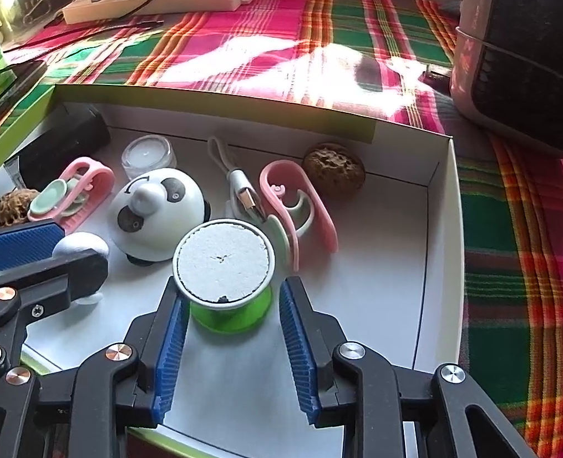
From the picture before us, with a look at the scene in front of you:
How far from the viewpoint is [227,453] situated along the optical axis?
0.10 metres

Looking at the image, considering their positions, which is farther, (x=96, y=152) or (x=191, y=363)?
(x=96, y=152)

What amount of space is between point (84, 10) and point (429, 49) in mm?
416

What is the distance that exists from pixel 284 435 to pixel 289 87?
20.4 centimetres

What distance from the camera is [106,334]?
12.5 centimetres

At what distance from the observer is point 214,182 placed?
0.556 ft

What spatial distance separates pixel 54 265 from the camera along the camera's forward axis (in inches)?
3.92

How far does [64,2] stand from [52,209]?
21.28 inches

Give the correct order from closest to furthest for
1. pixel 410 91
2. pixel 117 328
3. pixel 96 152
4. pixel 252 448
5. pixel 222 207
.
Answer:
pixel 252 448, pixel 117 328, pixel 222 207, pixel 96 152, pixel 410 91

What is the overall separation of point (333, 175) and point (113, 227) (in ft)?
0.32

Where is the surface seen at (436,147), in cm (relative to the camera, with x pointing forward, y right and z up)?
(14.8, 7.5, 3.7)

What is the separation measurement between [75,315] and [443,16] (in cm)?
46.1

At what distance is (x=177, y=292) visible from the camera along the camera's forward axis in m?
0.10

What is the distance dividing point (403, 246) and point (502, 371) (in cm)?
7.6

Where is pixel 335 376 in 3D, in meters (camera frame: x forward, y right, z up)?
(0.081, 0.015, -0.037)

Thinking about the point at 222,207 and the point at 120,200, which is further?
the point at 222,207

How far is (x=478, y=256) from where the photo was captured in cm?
15.0

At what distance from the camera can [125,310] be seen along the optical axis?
13.2cm

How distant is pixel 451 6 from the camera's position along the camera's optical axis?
31.9 cm

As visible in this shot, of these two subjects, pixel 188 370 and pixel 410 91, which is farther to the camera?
pixel 410 91

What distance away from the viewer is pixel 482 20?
0.476 ft

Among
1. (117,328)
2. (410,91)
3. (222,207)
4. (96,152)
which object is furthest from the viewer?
(410,91)

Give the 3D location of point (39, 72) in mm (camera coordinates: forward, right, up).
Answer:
(242, -230, 149)
